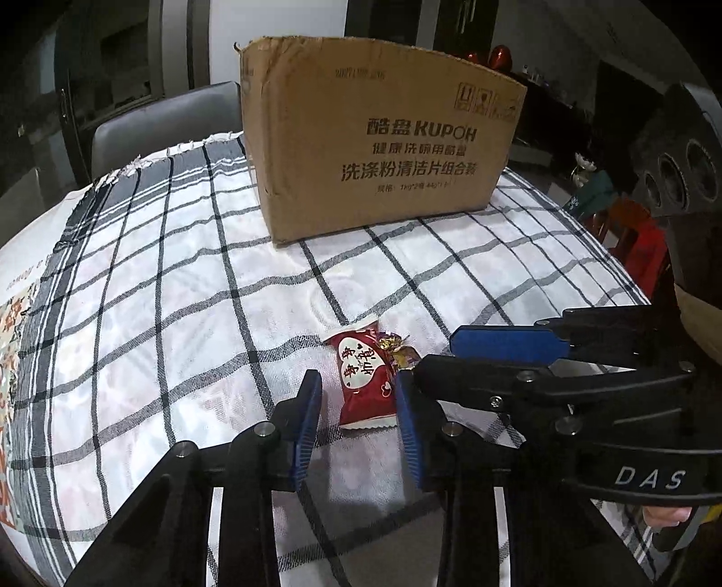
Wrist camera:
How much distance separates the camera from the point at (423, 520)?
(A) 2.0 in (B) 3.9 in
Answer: B
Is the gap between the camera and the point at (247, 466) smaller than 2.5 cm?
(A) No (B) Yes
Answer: A
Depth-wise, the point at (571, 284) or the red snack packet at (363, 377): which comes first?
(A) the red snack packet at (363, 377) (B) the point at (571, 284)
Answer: A
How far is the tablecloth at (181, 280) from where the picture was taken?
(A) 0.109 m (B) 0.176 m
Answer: B
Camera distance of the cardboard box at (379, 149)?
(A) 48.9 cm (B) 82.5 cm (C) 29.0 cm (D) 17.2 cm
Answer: D
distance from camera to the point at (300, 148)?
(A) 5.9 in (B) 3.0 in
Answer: A
